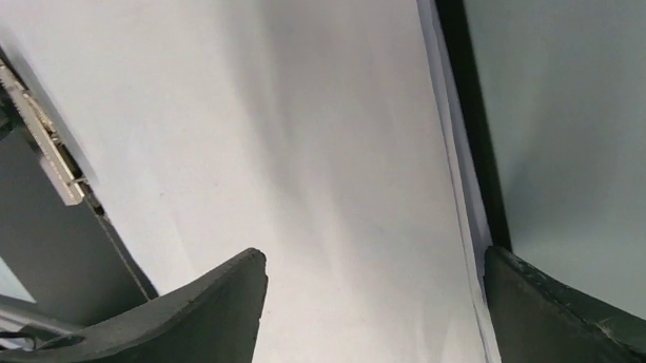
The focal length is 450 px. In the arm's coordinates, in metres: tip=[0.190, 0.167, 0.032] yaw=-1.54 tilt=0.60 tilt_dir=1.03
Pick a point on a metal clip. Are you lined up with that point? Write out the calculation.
Metal clip: at (57, 164)
Spot straight below the gripper: (401, 227)
Offset right in the picture ≈ -0.179 m
Offset up in the picture ≈ -0.009 m (measured in the arm's xy plane; from this camera angle, the point appears above the landing spot)
Picture right, in the arm's axes = (cos(yaw), sin(yaw)) = (cos(-1.54), sin(-1.54)) = (0.031, -1.000)
Picture up, in the arm's axes = (-sin(yaw), cos(yaw)) = (1.000, 0.031)
Move = offset right * picture right + offset up * picture up = -0.179 * (0.031, -1.000) + (-0.009) * (1.000, 0.031) = (-0.015, 0.179) m
Goal = tip + move = (0.190, 0.167) + (-0.015, 0.179) = (0.175, 0.346) m
Length of the move = sqrt((-0.015)^2 + 0.179^2) = 0.180 m
Lined up (within 0.02 m)? 0.180 >= 0.02, so no
